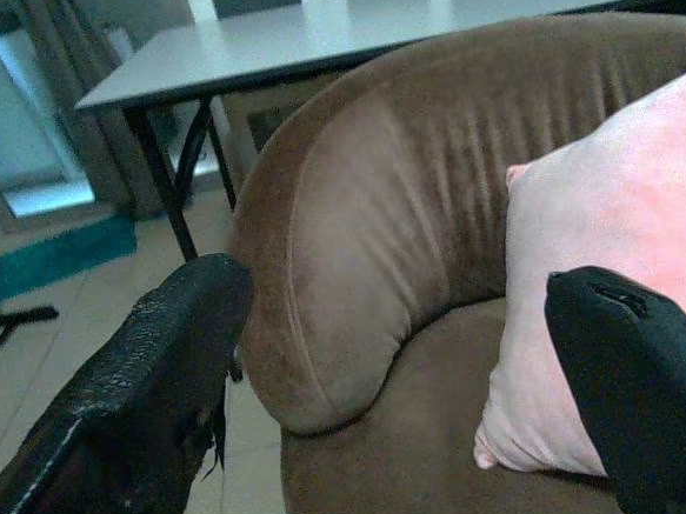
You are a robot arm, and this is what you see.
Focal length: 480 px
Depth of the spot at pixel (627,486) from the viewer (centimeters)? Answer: 7.4 centimeters
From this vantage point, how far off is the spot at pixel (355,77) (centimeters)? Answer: 62.8 centimeters
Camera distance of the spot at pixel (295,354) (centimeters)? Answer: 49.6 centimeters
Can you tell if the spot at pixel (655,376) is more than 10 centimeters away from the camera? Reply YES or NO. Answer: NO
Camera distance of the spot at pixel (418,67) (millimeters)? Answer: 619 millimeters
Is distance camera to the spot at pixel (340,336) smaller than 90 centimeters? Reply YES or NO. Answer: YES
